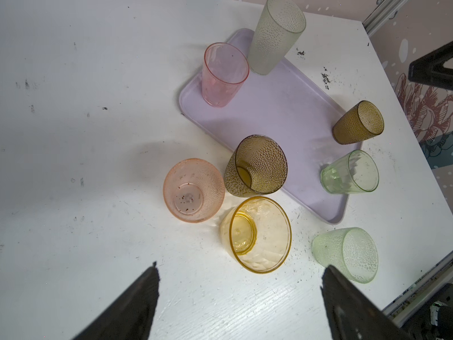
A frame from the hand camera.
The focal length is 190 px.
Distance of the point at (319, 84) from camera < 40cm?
no

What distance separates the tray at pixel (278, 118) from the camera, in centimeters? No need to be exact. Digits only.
40

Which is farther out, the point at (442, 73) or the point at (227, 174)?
point at (227, 174)

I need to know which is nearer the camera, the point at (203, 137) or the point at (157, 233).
point at (157, 233)

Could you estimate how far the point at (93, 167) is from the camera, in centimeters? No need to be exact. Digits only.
28

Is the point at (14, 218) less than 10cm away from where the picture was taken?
no

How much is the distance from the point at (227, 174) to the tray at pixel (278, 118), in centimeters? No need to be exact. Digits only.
20

